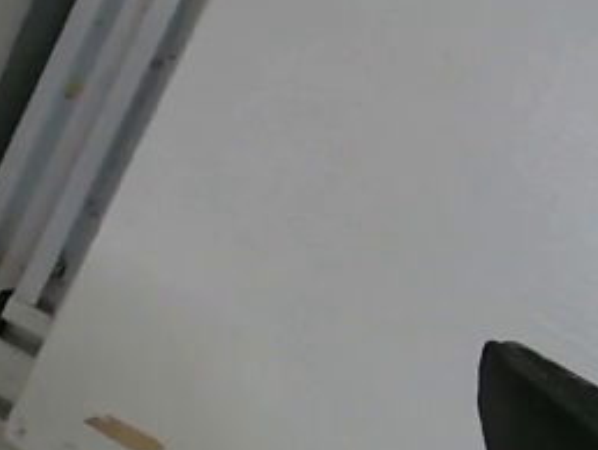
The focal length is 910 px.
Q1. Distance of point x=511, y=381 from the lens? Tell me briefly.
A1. 0.132 meters, roughly.

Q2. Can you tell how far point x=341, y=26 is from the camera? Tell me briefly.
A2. Roughly 0.330 meters from the viewpoint.

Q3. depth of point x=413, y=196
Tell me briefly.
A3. Around 0.327 meters.

